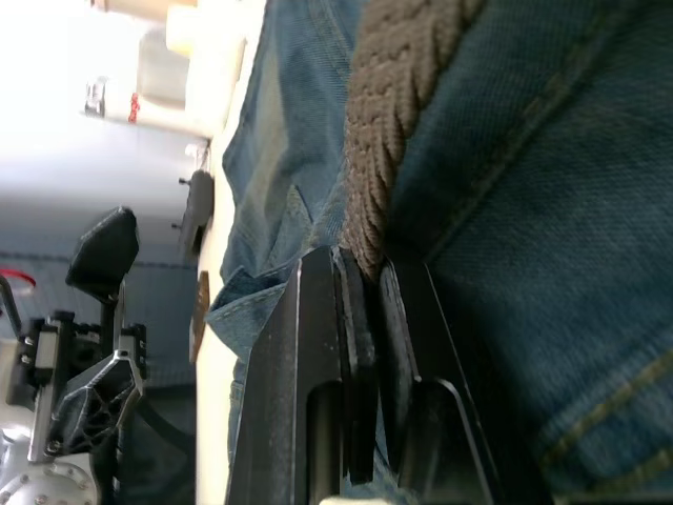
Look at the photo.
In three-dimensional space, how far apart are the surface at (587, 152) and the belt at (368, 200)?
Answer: 3.8 centimetres.
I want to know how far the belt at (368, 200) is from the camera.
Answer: 7.5 centimetres.
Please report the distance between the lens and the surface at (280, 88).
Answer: 22.1 centimetres.
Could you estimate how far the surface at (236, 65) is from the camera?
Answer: 55.6 centimetres.
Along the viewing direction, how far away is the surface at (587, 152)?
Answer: 6.9 centimetres.
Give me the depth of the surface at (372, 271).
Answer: 7.5 centimetres.
